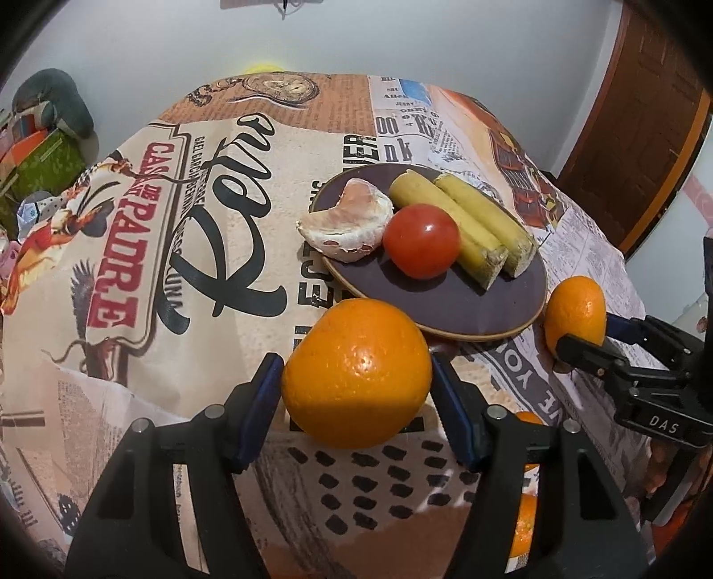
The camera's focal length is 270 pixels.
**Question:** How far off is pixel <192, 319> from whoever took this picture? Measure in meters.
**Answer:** Approximately 0.144 meters.

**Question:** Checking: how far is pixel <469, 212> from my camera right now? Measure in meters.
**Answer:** Approximately 0.197 meters.

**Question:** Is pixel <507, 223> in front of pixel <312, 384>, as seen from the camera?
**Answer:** No.

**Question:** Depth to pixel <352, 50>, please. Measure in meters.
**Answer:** Approximately 0.846 meters.

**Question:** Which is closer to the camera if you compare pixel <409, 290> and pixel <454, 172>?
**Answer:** Pixel <409, 290>.

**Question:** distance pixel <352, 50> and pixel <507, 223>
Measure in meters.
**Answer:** Approximately 1.171 meters.

